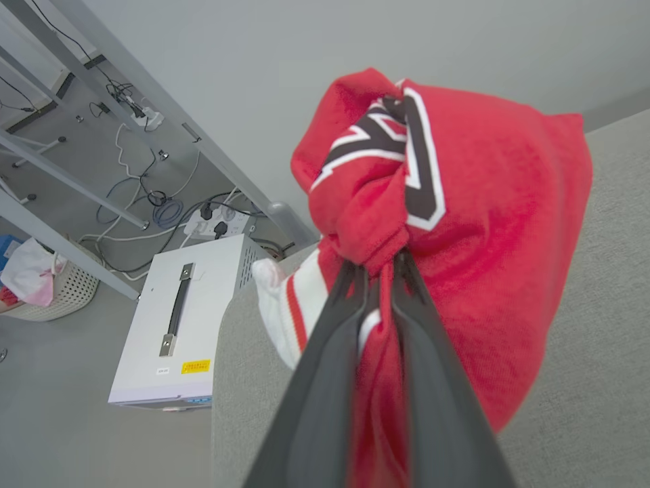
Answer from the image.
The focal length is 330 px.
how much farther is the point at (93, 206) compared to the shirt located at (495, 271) 53.7 inches
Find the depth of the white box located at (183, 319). 27.8 inches
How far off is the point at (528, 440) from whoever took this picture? 9.0 inches
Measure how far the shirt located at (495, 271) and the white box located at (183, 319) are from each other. 28.0 inches
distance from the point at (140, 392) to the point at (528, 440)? 26.4 inches
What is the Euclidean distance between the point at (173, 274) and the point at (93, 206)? 37.1 inches
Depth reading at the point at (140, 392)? 26.0 inches
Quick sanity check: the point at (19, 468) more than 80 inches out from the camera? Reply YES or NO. NO
